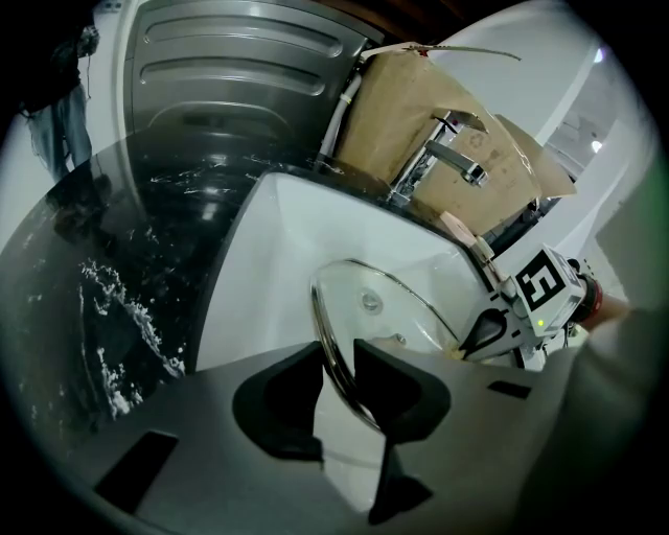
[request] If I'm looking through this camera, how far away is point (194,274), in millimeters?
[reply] Looks like 62 mm.
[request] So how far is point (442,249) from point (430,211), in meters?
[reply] Roughly 0.093 m.
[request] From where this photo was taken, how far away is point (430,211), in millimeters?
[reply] 324 mm or so.
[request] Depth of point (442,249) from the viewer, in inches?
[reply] Maybe 12.9 in.
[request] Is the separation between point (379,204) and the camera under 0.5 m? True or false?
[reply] True
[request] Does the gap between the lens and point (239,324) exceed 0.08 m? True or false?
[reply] True
